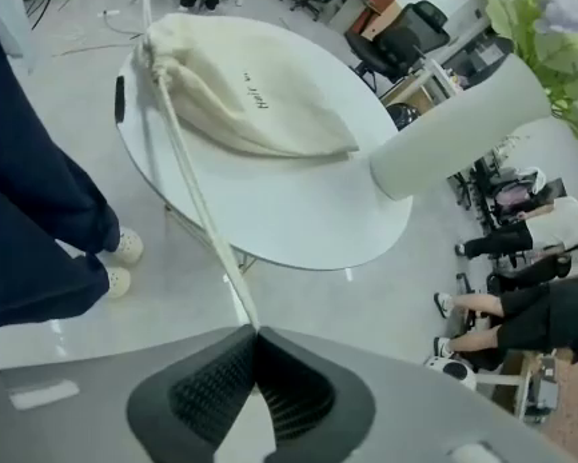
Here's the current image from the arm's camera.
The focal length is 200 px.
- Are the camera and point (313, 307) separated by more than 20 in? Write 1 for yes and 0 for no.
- 1
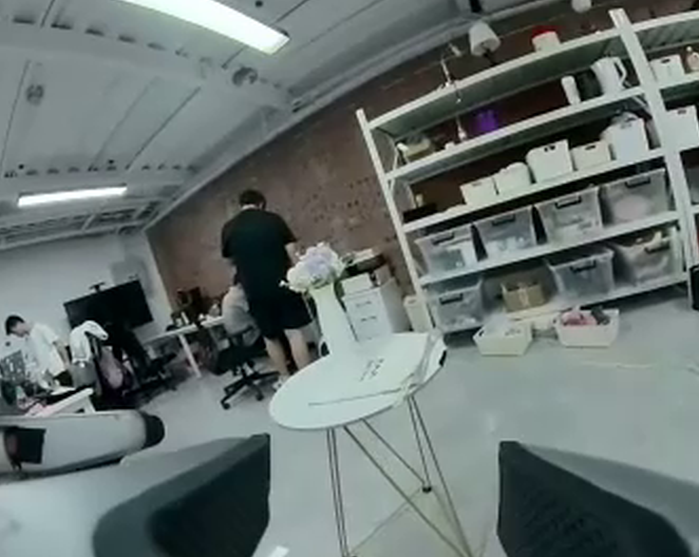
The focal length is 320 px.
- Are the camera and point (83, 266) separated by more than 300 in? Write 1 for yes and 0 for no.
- 0
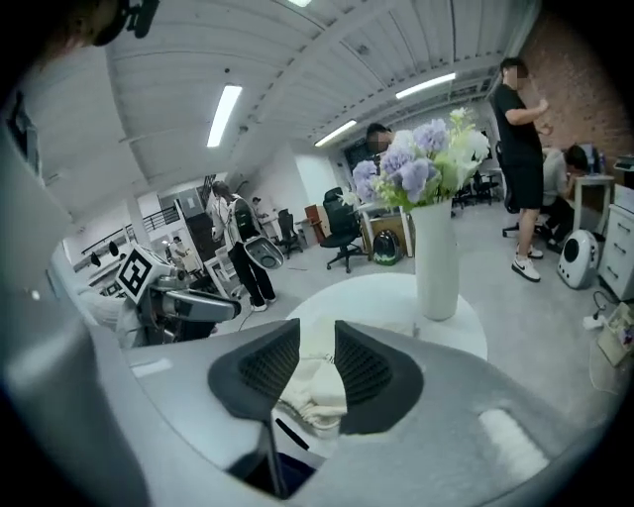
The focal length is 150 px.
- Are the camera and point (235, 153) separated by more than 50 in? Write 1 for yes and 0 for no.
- 1
